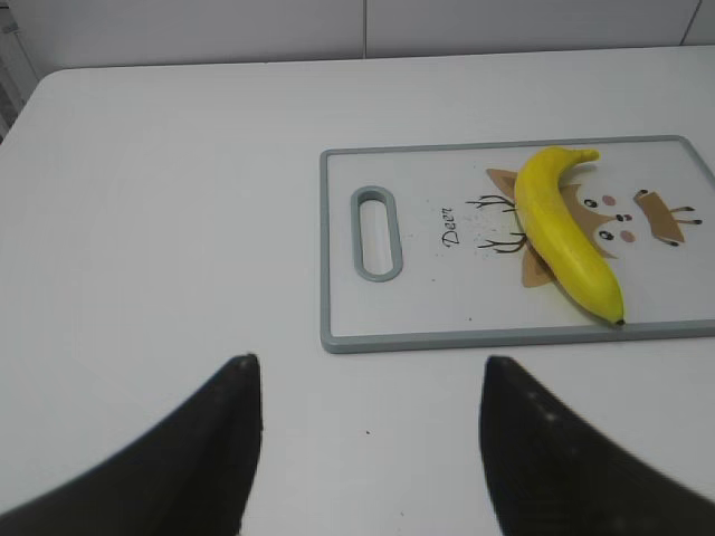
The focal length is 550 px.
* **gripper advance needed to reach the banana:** 30.1cm
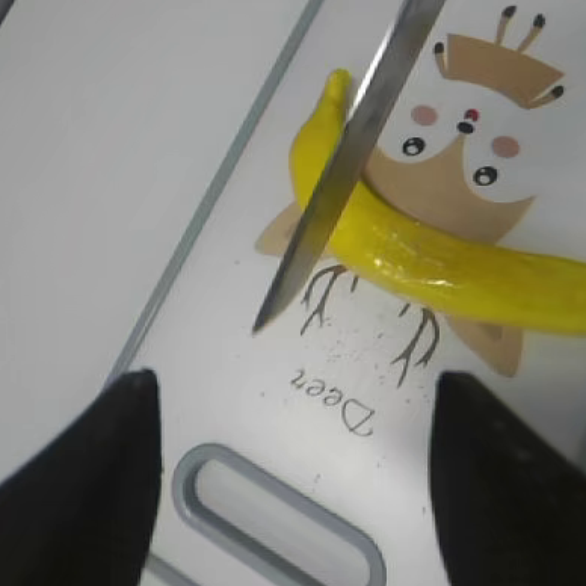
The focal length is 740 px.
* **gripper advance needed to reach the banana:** 18.9cm
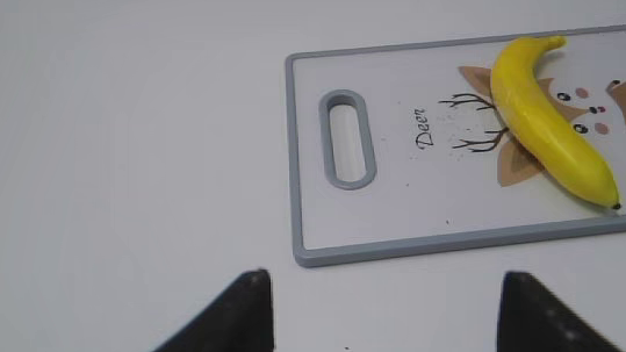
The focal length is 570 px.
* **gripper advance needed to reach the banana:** 30.3cm
